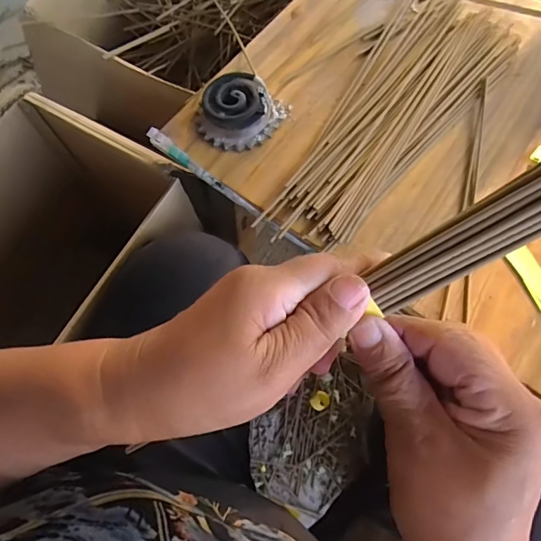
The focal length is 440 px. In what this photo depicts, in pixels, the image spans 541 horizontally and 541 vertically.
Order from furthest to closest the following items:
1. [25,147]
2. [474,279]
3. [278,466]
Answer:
[278,466]
[25,147]
[474,279]

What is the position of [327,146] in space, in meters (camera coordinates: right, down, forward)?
(0.058, -0.128, 0.450)

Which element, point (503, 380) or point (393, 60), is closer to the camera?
point (503, 380)

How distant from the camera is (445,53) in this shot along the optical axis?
483mm

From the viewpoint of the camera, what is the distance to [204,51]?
2.115 feet

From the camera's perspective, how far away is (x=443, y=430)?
0.543 feet

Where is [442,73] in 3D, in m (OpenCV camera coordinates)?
(0.186, -0.213, 0.473)

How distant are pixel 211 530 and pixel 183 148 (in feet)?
1.150

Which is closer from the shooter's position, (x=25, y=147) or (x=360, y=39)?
(x=360, y=39)

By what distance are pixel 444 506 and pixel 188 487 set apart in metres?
0.258

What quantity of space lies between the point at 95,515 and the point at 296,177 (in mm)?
330

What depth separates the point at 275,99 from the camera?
0.474m

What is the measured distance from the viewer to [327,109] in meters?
0.471

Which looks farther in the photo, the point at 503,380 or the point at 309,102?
the point at 309,102

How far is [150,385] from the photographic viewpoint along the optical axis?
171 mm

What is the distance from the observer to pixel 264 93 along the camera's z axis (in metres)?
0.445

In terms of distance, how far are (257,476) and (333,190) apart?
0.526 metres

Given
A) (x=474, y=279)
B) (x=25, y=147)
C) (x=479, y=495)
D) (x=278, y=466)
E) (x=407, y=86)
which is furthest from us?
(x=278, y=466)

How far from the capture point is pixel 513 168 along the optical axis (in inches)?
17.37

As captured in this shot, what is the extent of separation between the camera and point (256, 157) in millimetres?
453

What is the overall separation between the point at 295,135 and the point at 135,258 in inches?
8.28

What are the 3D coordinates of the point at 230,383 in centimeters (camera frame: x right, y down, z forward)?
(-1.5, 4.3, 16.6)

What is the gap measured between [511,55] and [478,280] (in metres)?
0.280
